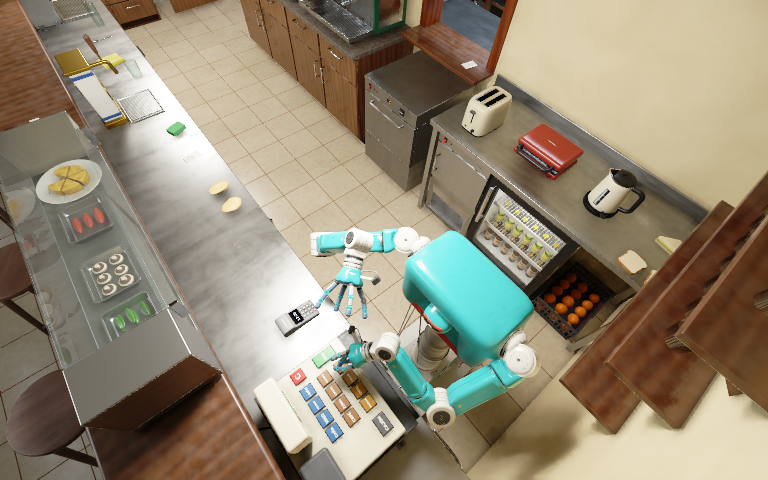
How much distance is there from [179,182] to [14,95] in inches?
37.82

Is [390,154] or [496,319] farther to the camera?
[390,154]

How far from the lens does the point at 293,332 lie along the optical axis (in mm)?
1442

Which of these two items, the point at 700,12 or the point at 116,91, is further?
the point at 116,91

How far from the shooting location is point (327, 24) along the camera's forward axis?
2632 mm

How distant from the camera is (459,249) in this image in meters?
1.223

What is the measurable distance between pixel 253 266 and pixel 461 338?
38.31 inches

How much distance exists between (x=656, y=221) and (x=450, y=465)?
161.7 centimetres

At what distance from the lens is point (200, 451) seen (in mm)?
1040

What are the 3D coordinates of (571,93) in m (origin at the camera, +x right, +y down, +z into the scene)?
(1.096, -0.856, 2.041)

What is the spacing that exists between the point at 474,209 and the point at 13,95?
2669 mm

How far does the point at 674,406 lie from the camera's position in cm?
84.9

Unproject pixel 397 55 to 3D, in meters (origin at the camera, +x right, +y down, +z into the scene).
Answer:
(0.108, -1.475, 2.792)

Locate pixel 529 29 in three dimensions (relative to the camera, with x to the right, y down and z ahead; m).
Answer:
(0.849, -1.228, 2.038)

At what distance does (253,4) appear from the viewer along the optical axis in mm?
3450

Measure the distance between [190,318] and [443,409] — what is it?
2.978 ft

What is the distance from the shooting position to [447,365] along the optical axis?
2055 mm

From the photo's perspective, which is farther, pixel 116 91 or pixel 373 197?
pixel 373 197

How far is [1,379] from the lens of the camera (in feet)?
6.969

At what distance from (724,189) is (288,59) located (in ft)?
11.554

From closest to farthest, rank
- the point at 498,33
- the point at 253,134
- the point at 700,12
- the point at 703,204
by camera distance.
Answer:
the point at 700,12 < the point at 703,204 < the point at 498,33 < the point at 253,134

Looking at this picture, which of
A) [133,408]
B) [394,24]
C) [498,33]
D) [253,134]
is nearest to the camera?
[133,408]

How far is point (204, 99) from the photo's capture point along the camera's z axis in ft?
11.651
